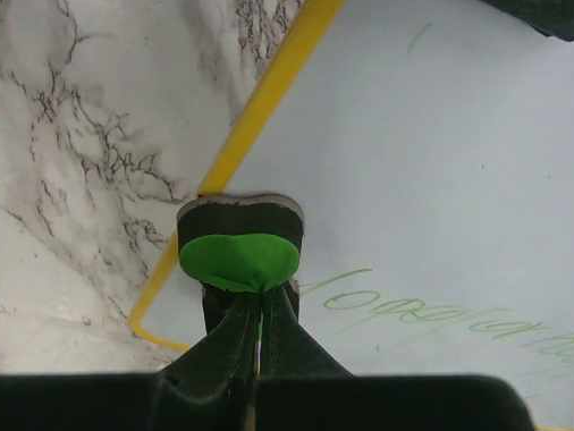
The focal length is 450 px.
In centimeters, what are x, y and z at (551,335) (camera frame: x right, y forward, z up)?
(12.0, 19.8, -5.4)

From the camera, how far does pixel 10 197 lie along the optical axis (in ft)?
0.735

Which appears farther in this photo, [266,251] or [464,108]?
[266,251]

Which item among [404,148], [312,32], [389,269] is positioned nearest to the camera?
[312,32]

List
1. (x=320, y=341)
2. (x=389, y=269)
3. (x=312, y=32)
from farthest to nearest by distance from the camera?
(x=320, y=341), (x=389, y=269), (x=312, y=32)

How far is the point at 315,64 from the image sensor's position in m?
0.095

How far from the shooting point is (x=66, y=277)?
238 mm

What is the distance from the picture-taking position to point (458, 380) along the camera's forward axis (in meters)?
0.033

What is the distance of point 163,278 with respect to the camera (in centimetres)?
17.8

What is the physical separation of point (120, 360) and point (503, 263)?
21.0 centimetres

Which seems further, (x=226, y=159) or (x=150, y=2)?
(x=150, y=2)

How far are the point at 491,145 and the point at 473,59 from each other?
0.027 m

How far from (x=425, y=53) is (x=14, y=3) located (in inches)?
8.25

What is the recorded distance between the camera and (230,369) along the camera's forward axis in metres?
0.080

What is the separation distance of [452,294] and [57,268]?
19.8 centimetres

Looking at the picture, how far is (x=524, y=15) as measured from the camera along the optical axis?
0.078m

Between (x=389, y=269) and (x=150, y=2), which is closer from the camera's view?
(x=389, y=269)

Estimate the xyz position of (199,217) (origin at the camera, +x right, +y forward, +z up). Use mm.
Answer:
(-26, 129, -1)

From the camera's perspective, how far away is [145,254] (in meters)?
0.249

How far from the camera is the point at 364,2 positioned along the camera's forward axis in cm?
8.4

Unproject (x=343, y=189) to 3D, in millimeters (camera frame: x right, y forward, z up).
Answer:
(16, 127, 7)

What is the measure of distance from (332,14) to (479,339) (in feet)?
0.575

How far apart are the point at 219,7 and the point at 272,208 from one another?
16.0cm
